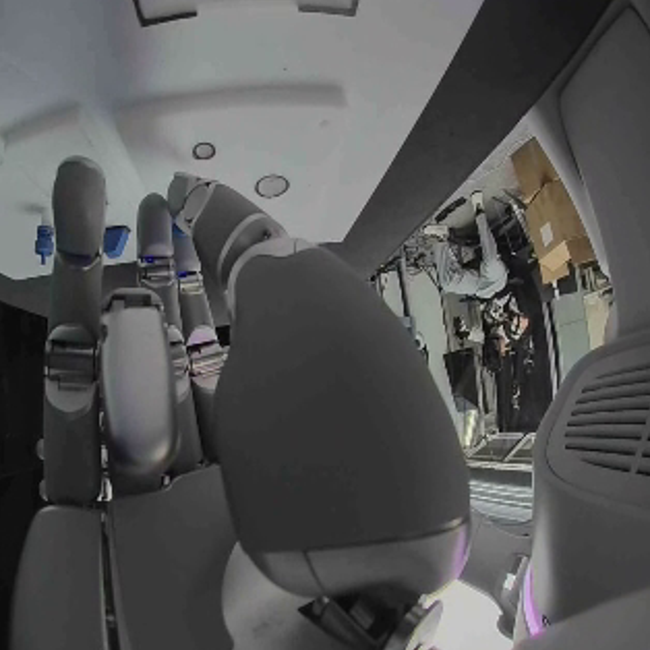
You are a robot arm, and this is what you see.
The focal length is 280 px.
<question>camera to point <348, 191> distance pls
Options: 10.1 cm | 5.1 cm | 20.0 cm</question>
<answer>20.0 cm</answer>
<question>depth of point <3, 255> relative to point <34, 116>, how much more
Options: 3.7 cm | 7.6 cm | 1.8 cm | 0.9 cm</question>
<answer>7.6 cm</answer>
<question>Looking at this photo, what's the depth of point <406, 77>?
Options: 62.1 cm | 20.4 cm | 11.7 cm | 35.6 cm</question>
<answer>11.7 cm</answer>
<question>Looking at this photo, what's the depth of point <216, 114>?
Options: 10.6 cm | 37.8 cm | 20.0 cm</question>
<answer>10.6 cm</answer>
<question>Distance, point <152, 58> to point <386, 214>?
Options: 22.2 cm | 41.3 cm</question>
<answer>22.2 cm</answer>
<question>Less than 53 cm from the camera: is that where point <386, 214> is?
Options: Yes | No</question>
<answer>Yes</answer>
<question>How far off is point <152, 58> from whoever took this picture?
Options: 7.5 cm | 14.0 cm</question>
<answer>7.5 cm</answer>
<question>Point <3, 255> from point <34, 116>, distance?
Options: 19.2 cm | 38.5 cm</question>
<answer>19.2 cm</answer>
